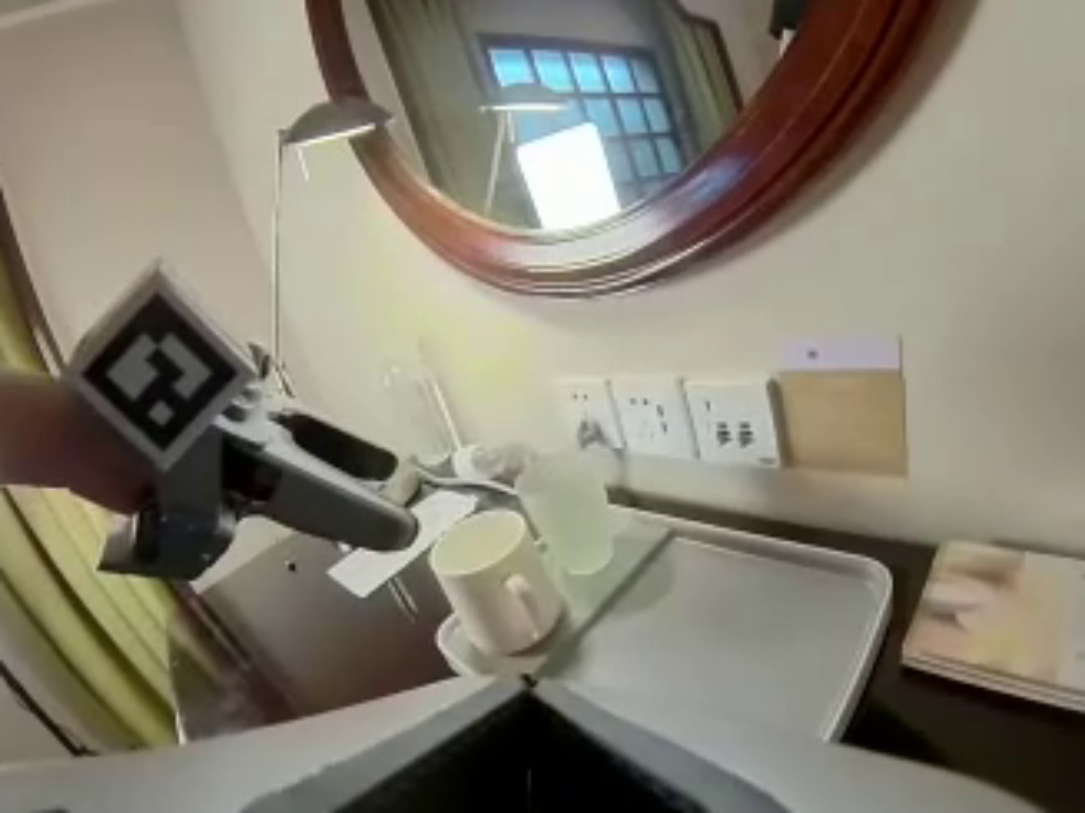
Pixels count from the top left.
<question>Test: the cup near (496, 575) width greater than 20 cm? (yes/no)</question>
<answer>no</answer>
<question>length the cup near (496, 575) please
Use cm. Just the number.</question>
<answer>12</answer>
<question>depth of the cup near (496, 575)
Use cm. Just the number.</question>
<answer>36</answer>
